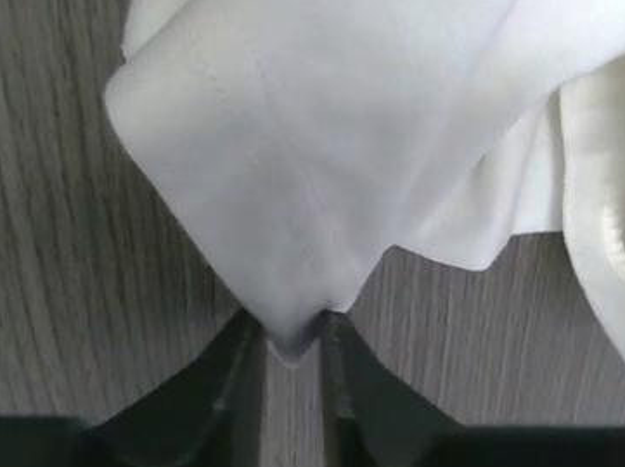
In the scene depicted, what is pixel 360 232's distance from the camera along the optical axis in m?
0.141

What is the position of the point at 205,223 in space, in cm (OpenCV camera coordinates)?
(-2.0, -0.2, 12.6)

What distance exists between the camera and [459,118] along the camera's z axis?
137 millimetres

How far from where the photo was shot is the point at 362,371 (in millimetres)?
104

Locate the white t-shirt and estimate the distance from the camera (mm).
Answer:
(438, 38), 120 mm

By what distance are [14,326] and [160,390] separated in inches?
2.05

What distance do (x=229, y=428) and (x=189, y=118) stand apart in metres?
0.056

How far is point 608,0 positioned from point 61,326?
0.126m

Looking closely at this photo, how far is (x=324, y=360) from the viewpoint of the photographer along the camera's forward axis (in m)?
0.117

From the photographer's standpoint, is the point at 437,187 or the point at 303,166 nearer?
the point at 303,166

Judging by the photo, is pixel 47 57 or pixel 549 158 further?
pixel 549 158

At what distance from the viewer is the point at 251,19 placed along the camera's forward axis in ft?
0.373

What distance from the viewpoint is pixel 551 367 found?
226mm

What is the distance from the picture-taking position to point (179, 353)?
0.153 meters

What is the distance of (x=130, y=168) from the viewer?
0.130m

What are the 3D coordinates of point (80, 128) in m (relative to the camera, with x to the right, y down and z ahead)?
(-0.042, -0.019, 0.123)
